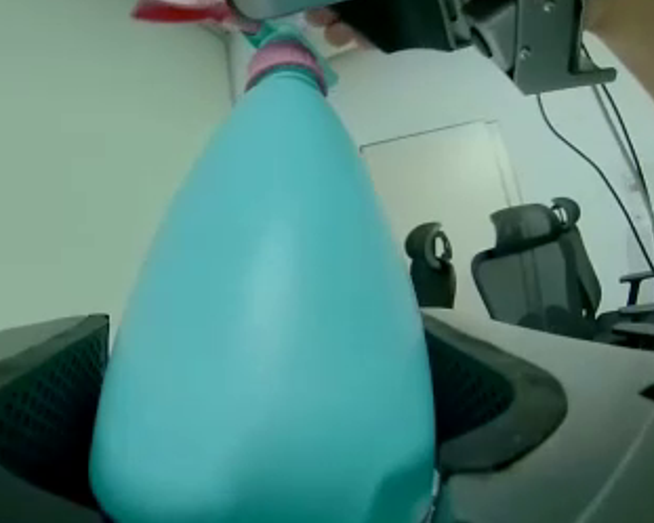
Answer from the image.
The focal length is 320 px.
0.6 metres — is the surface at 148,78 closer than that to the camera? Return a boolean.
false

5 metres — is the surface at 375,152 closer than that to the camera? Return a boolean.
true

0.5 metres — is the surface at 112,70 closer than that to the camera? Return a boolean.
false

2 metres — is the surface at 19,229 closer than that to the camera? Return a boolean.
true

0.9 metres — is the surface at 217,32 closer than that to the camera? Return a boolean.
false

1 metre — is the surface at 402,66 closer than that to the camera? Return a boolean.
false

